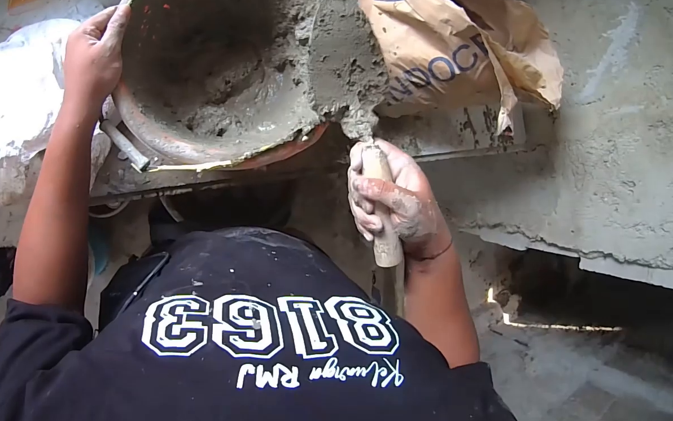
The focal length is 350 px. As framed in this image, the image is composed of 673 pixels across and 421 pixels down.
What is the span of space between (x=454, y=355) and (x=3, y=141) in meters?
0.589

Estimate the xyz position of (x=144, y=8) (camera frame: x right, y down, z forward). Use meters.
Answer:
(-0.223, -0.245, 0.321)

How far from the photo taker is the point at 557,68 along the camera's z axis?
484 mm

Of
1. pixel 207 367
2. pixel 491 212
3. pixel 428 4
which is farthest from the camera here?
pixel 491 212

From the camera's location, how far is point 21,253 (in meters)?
0.251

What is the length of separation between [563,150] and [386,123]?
430 mm

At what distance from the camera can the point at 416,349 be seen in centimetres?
26.8

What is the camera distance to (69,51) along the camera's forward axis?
0.257m

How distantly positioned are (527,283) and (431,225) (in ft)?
6.705

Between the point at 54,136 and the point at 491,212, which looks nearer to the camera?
the point at 54,136

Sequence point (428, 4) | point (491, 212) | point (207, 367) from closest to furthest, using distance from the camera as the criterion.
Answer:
point (207, 367)
point (428, 4)
point (491, 212)

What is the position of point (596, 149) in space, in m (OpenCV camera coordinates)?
(0.546, -0.108, 0.562)

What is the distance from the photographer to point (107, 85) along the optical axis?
288 millimetres

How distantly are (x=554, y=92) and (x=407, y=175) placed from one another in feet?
1.252

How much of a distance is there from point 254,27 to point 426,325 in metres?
0.503

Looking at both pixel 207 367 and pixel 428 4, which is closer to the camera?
pixel 207 367

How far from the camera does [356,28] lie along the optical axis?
0.310 meters

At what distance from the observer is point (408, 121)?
63.5 centimetres

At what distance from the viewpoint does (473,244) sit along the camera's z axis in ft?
5.959

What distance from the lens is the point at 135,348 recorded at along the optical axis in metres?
0.197

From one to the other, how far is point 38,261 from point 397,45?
1.738 feet

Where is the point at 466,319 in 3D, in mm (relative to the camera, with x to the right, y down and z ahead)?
(163, 134, 392)
